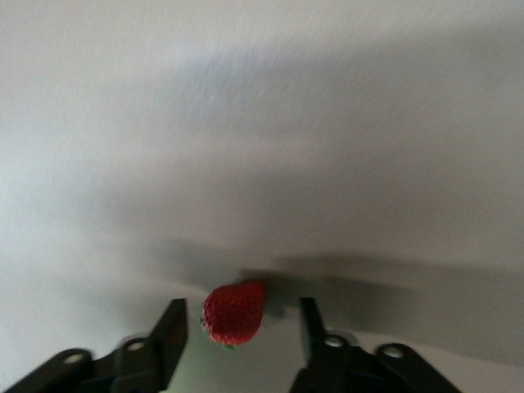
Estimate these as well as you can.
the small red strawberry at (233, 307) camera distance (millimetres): 146
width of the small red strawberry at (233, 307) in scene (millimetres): 29
